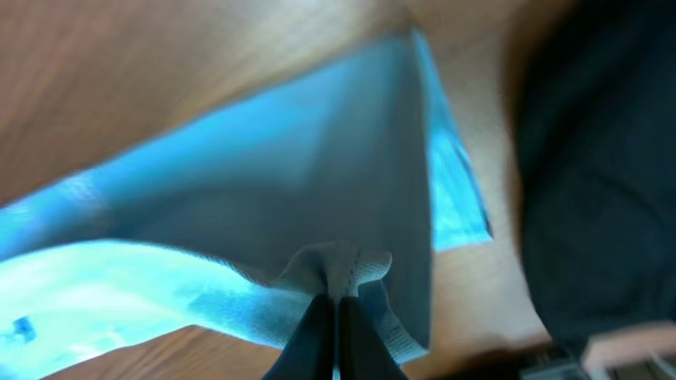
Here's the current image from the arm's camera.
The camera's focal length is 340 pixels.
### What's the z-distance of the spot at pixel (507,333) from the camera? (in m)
0.318 m

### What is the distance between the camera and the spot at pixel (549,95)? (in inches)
7.5 in

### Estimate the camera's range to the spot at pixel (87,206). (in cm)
27.8 cm

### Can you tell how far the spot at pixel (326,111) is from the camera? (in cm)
21.8 cm

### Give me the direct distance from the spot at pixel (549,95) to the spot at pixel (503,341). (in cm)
24.4 cm

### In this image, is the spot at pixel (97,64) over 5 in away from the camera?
yes

